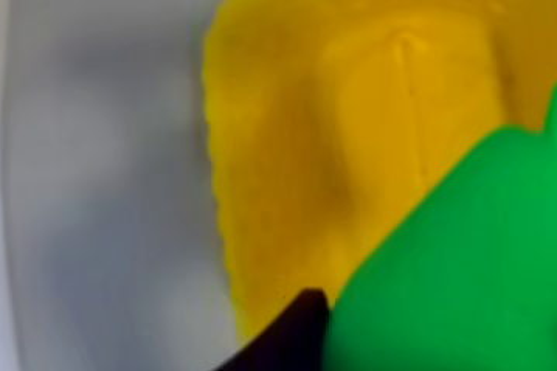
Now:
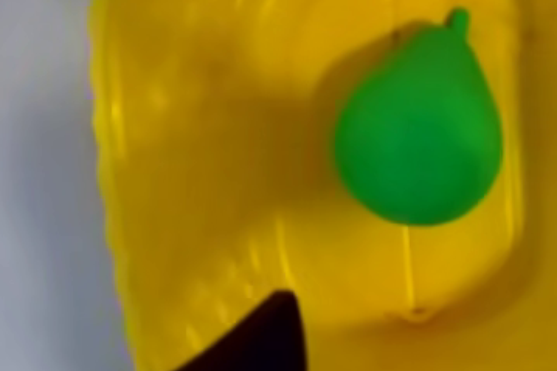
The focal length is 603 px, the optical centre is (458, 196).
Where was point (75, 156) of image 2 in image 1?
[166, 202]
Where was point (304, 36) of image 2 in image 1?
[344, 96]
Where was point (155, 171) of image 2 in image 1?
[250, 185]
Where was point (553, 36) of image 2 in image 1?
[523, 77]
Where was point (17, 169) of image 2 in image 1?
[115, 217]
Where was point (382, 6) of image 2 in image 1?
[398, 70]
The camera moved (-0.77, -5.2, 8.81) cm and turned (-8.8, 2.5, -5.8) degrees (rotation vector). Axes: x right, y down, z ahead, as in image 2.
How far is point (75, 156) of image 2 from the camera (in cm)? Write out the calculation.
In image 1: (166, 202)
Lens distortion: too large to triangulate
Depth ≈ 26.9 cm
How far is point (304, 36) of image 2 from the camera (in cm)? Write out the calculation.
In image 1: (344, 96)
Lens distortion: too large to triangulate
Depth ≈ 25.6 cm
